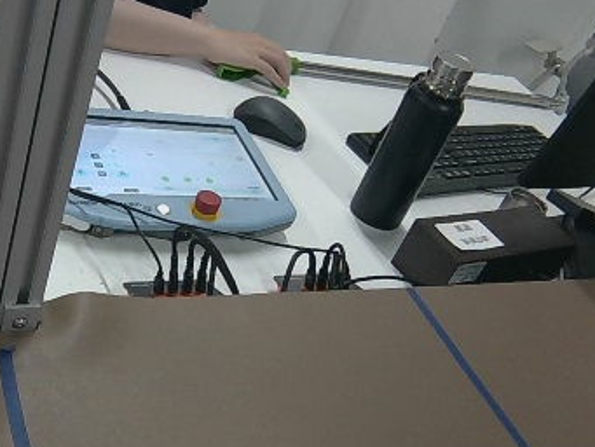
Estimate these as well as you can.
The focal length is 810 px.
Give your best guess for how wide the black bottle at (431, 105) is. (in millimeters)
67
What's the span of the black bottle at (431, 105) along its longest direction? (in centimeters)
22.9
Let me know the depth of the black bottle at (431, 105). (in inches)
37.1
